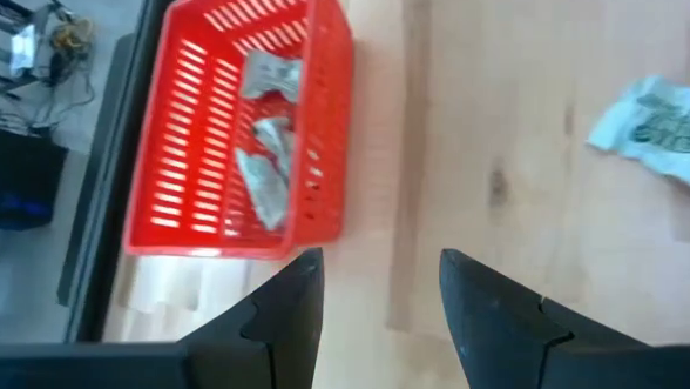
Report the depth value at the surface at (426, 214). [feet] -> About 0.6 feet.
Work out which of the surface at (147, 140) and the surface at (48, 93) is closer to the camera. -> The surface at (147, 140).
Can you tell how far the surface at (25, 114) is from the camera, in feet? -> About 8.3 feet.
what depth is the surface at (95, 5) at
[feet] -> About 8.0 feet.
